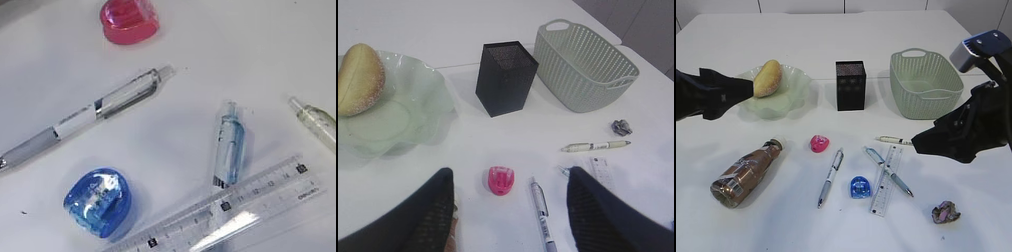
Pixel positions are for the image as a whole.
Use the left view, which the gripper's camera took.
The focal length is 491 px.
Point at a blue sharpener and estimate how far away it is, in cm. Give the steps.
Location: (98, 202)
Endpoints: (79, 225), (123, 176)
Size in pixels = sqrt((123 - 79)^2 + (225 - 176)^2) = 66 px
Physical size ≈ 4.1 cm
Distance from the camera = focal length * physical size / size in pixels = 491 * 4.1 / 66 = 30.5 cm
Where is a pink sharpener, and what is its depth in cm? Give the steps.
Location: (130, 17)
Endpoints: (104, 29), (153, 7)
Size in pixels = sqrt((153 - 104)^2 + (29 - 7)^2) = 54 px
Physical size ≈ 4.0 cm
Distance from the camera = focal length * physical size / size in pixels = 491 * 4.0 / 54 = 36.4 cm
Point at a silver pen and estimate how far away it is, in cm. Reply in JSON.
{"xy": [79, 120], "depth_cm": 34.2}
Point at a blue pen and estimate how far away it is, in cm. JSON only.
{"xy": [228, 155], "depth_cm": 31.5}
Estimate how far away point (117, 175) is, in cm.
31.2
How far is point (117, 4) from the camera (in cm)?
36.6
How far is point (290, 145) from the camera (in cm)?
31.9
